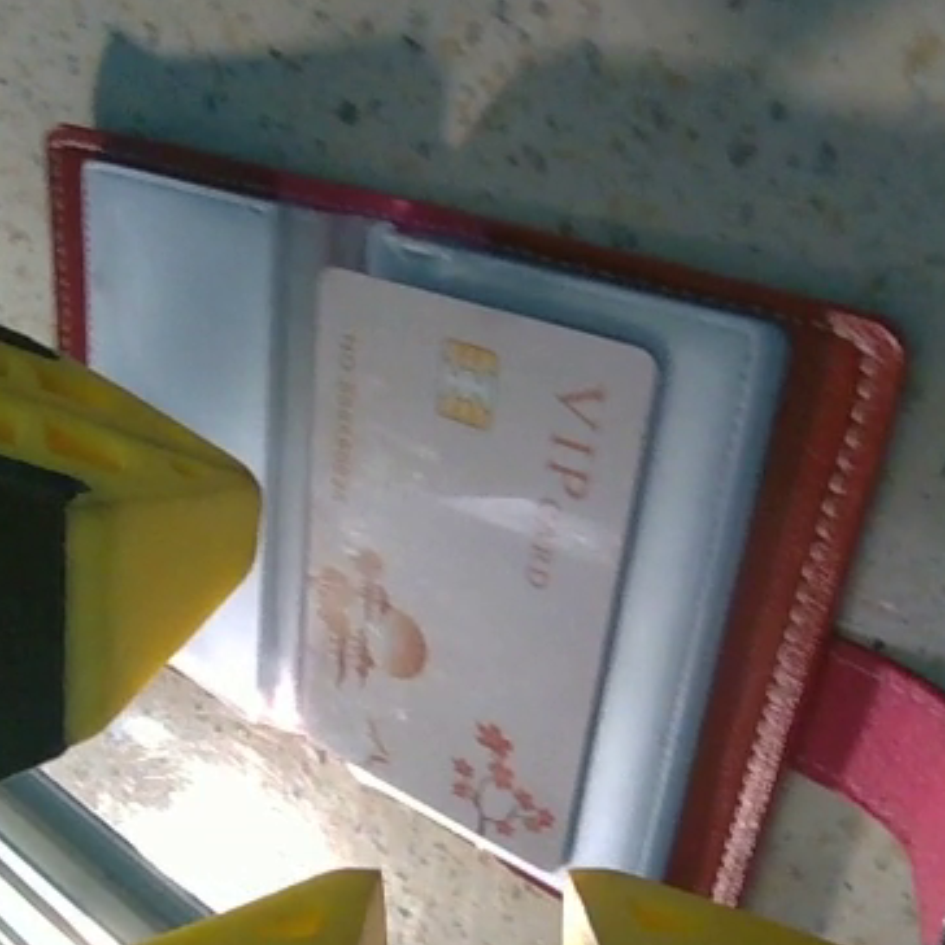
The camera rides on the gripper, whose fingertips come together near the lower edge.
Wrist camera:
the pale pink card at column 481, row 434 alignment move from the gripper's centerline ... 0 inches to the right, 1 inch up.
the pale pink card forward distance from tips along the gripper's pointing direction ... 3 inches.
